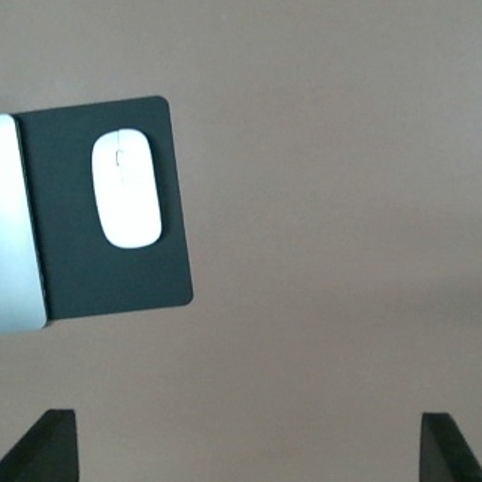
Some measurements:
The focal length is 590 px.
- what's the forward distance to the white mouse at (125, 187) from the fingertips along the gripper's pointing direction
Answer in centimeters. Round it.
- approx. 40 cm
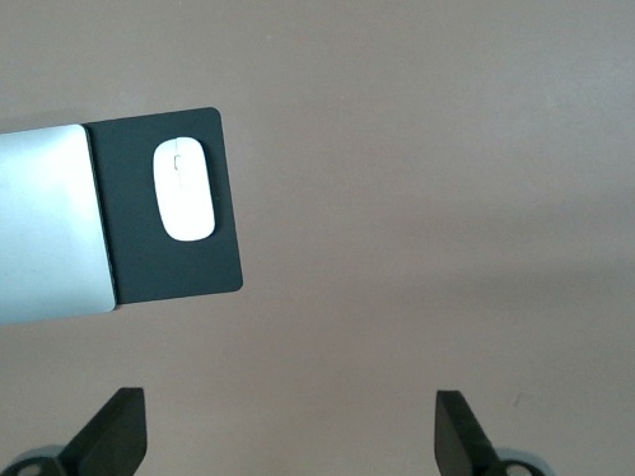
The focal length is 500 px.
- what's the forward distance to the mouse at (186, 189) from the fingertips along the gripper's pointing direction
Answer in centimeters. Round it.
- approx. 38 cm
